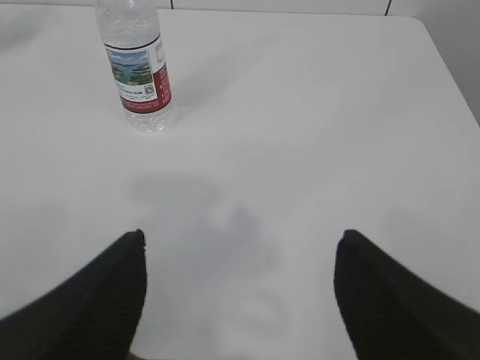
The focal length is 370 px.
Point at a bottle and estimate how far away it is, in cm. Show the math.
Location: (129, 24)
Opposite edges: (112, 68), (164, 58)
Size in the image = sqrt((164 - 112)^2 + (68 - 58)^2) = 53 px
Real size ≈ 5.9 cm
Depth = focal length * real size / size in the image = 370 * 5.9 / 53 = 41.2 cm
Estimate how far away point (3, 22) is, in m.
0.639
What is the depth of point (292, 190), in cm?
42.5
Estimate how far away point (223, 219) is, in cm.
39.8
